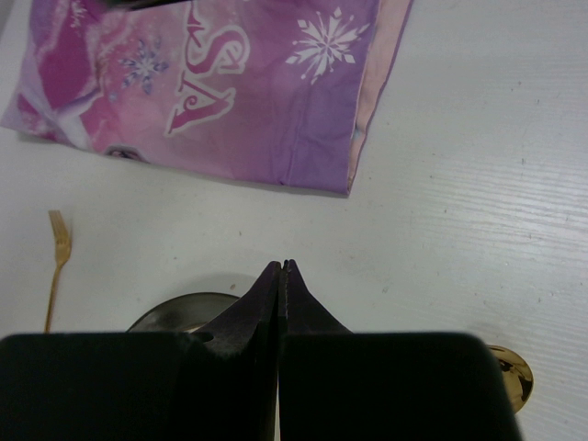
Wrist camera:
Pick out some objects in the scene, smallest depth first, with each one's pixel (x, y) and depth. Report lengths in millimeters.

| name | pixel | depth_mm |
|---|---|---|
| metal bowl | [188, 312] | 291 |
| gold fork | [62, 239] | 400 |

